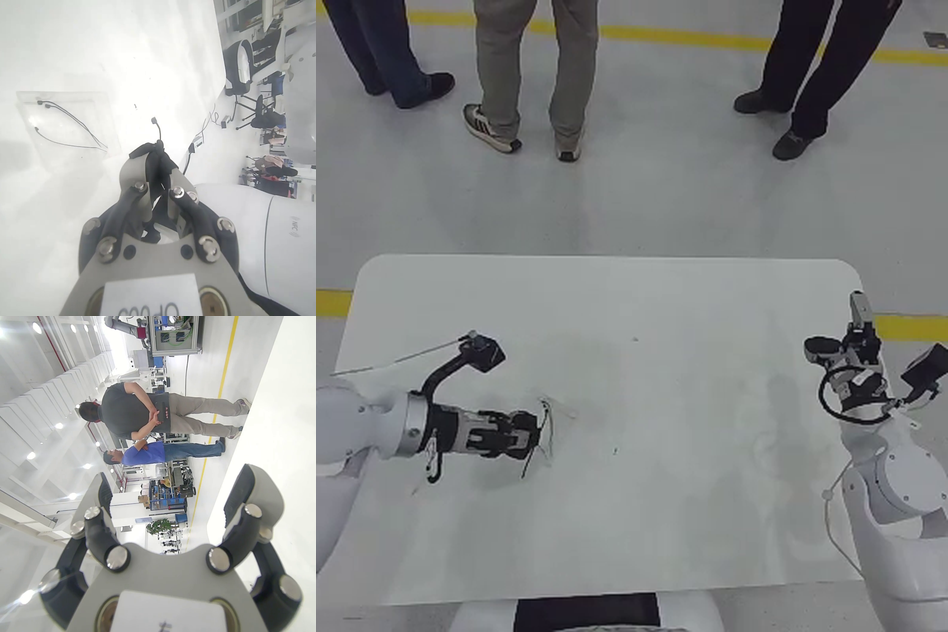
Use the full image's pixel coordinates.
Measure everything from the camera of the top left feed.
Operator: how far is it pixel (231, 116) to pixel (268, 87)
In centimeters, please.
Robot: About 144.4 centimeters, straight-line.
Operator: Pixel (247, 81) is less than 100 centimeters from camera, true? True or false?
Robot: false
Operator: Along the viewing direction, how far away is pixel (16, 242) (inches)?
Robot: About 6.9 inches.
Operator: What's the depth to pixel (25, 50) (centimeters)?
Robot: 16.2 centimeters or so.
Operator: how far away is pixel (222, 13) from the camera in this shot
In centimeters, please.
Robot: It's roughly 145.8 centimeters from the lens.
